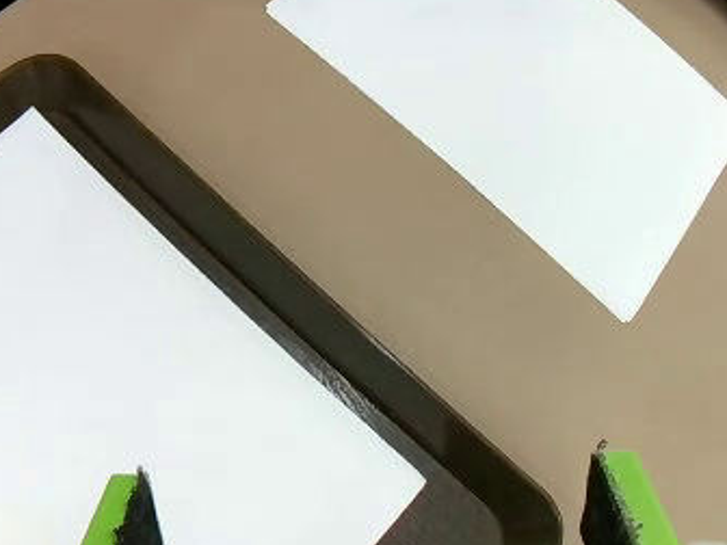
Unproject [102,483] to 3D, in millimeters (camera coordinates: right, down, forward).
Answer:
(-125, 103, 355)

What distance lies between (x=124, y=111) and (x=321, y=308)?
148mm

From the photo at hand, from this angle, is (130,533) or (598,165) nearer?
(130,533)

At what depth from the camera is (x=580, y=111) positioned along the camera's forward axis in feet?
1.64

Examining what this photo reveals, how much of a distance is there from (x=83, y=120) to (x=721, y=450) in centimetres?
42.6

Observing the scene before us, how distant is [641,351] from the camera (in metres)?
0.45

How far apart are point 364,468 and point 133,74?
0.844 feet

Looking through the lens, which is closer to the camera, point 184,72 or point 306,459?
point 306,459

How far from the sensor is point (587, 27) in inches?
20.75

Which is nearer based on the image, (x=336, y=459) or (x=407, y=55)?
(x=336, y=459)

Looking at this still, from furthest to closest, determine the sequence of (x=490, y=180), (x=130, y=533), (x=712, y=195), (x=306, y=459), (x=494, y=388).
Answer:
(x=712, y=195), (x=490, y=180), (x=494, y=388), (x=306, y=459), (x=130, y=533)

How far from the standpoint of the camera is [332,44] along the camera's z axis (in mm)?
471

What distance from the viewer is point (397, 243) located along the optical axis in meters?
0.44

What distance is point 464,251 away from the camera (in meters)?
0.45

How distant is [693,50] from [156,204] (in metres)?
0.41

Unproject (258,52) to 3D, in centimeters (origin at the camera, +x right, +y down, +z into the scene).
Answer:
(-6.3, -13.2, 45.7)

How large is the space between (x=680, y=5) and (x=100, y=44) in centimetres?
43.5

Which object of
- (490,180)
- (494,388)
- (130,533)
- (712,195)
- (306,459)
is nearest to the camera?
(130,533)

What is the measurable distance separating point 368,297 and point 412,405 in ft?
0.22

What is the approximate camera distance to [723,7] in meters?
0.57

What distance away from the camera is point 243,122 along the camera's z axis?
1.440ft

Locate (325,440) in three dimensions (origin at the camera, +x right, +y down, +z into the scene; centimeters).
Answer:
(-1.9, 8.5, 38.8)

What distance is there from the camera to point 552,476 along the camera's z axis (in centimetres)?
41.6
